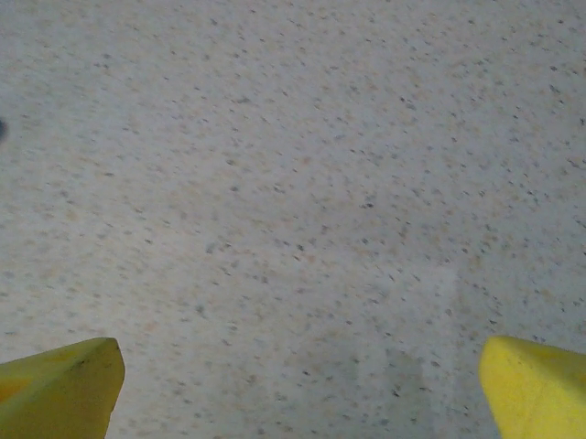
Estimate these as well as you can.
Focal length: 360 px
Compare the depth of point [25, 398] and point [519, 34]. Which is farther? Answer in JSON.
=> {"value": "point [519, 34]"}
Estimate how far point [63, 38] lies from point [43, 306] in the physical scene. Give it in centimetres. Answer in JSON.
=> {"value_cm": 19.4}
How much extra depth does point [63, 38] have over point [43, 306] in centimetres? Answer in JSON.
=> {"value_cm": 7.1}
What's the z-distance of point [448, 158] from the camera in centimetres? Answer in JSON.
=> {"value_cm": 19.8}
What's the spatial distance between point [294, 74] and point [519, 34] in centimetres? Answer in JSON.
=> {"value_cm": 14.5}
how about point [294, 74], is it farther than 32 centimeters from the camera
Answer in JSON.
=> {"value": false}
